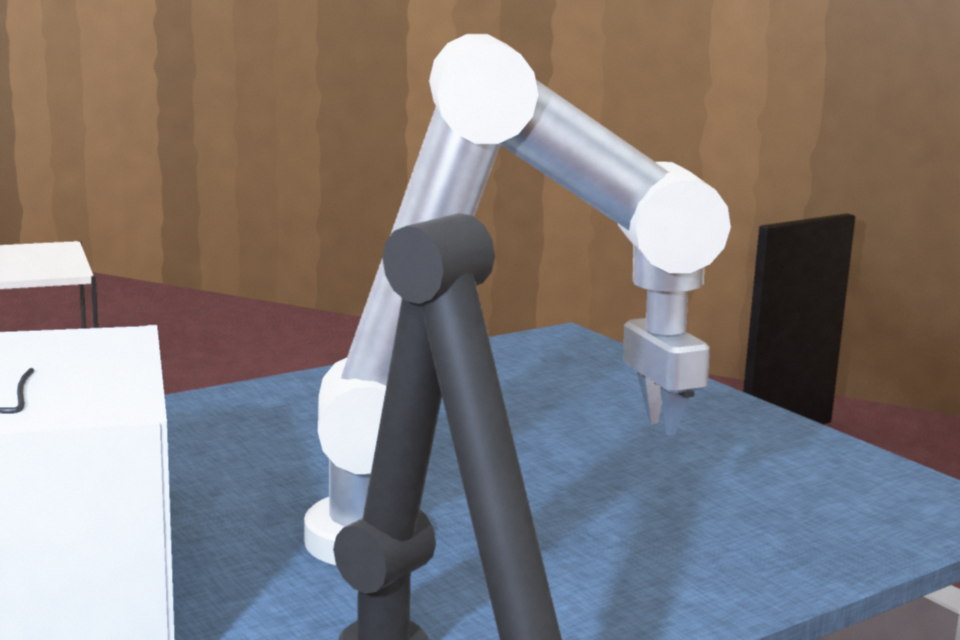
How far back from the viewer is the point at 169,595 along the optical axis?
1121 millimetres

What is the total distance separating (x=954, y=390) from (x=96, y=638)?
3.361 m

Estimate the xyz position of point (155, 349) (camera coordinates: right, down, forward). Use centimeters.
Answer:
(-30.5, 2.8, 125.1)

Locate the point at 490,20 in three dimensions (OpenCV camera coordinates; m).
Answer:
(0.034, -0.967, 4.292)

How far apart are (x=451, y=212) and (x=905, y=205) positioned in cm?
292.1

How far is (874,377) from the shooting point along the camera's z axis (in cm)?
407.4

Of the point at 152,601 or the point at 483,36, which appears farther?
the point at 483,36

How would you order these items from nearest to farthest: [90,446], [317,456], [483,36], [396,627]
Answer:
[90,446] → [396,627] → [483,36] → [317,456]

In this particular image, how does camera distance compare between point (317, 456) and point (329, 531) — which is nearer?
point (329, 531)

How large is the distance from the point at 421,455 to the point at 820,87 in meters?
3.121

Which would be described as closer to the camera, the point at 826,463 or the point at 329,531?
the point at 329,531

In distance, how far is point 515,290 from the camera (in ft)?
14.756

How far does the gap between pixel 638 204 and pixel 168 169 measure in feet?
12.804

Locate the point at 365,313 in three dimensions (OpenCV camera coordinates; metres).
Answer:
(-0.115, -0.007, 1.340)

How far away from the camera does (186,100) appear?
15.905 feet

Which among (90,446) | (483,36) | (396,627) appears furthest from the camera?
(483,36)

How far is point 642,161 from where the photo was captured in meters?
1.315

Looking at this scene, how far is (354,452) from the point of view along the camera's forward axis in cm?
133.7

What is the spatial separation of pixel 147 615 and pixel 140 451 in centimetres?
14.8

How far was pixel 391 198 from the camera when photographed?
4603 millimetres

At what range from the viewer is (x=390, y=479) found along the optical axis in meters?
1.099

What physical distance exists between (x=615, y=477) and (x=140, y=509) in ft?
2.270

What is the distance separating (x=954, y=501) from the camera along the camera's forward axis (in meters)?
1.585
